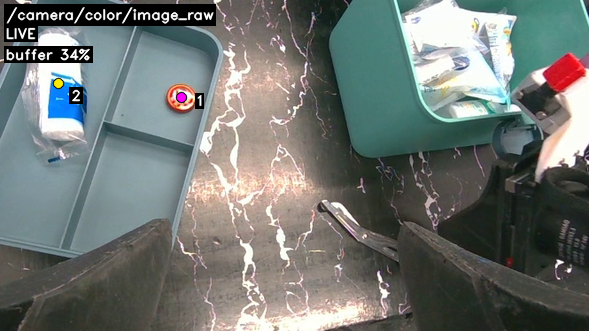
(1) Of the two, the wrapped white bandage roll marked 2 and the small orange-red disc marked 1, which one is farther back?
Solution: The small orange-red disc
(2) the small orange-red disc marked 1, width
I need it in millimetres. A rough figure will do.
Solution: 26 mm
